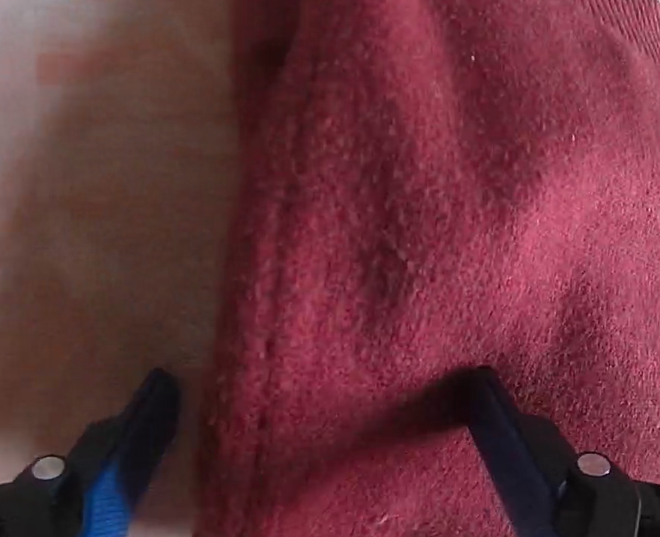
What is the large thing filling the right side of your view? A dark red fabric garment
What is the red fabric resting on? The red fabric is lying on a light brown, wood-like surface.
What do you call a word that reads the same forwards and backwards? A word that reads the same in both directions is called a palindrome.
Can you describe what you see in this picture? A dark red piece of fabric, seen close up, lies on a light brown surface, with the two dark fingers of a gripper reaching in from the bottom.
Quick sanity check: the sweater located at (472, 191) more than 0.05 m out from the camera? yes
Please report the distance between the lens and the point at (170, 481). roughly 0.104 m
